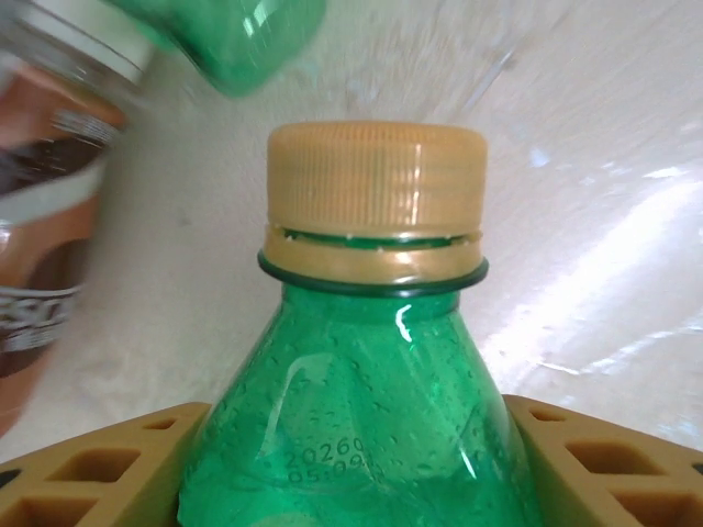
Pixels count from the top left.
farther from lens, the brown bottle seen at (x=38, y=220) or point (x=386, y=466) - the brown bottle seen at (x=38, y=220)
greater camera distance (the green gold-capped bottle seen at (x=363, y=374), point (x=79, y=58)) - point (x=79, y=58)
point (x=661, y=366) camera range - 16.5 cm
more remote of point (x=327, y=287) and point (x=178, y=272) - point (x=178, y=272)
